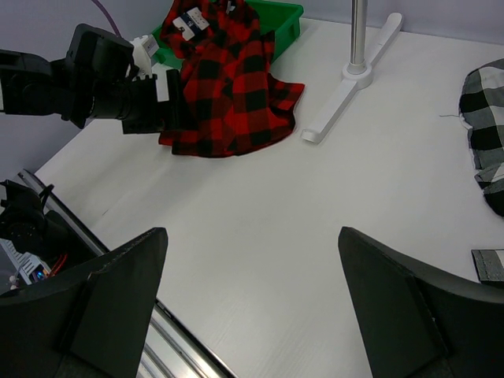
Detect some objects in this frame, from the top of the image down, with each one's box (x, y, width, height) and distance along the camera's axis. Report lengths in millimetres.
green plastic bin: [152, 0, 151, 69]; 740 mm
white metal stand: [301, 0, 102, 144]; 576 mm
black white plaid cloth: [459, 59, 45, 158]; 486 mm

